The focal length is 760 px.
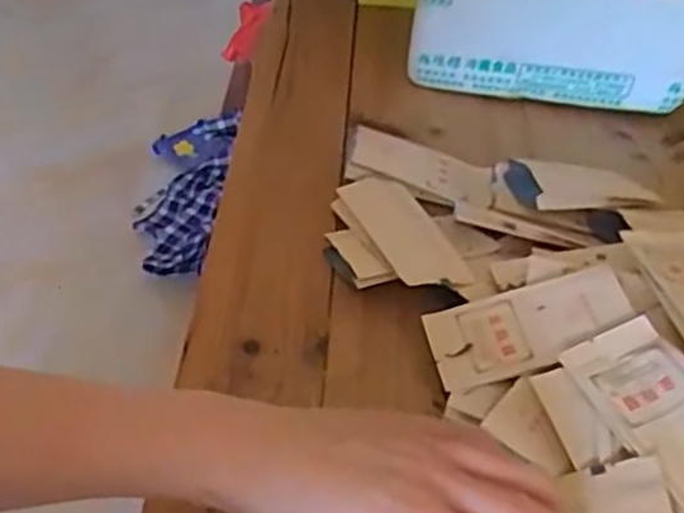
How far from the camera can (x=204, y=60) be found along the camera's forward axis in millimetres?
1941

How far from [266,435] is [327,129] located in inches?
14.04

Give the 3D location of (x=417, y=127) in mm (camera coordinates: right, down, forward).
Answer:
(59, -109, 656)

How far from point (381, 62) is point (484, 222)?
0.24 meters

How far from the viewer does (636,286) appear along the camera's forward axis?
0.48 metres

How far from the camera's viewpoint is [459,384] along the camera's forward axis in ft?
1.48

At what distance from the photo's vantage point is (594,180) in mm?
583

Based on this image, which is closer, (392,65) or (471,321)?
(471,321)

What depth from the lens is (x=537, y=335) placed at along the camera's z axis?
1.495 ft

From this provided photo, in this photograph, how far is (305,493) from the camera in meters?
0.32

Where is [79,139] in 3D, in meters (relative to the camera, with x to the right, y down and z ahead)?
(-0.536, -0.236, 1.481)

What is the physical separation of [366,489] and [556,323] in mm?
184

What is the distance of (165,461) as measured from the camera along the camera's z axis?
0.31m

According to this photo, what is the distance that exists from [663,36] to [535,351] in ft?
1.04

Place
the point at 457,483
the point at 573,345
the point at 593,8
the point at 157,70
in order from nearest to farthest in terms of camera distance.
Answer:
the point at 457,483 < the point at 573,345 < the point at 593,8 < the point at 157,70

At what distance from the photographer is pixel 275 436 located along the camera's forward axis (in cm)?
32.6

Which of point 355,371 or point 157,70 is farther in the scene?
point 157,70

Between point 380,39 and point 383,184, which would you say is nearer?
point 383,184

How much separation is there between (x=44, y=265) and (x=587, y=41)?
2.977 feet

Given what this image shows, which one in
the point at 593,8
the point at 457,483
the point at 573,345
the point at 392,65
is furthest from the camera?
the point at 392,65

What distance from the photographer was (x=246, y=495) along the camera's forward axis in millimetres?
317

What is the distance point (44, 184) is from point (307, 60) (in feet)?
2.76

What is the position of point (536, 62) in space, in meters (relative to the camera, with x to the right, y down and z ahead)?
(0.155, -0.160, 0.656)
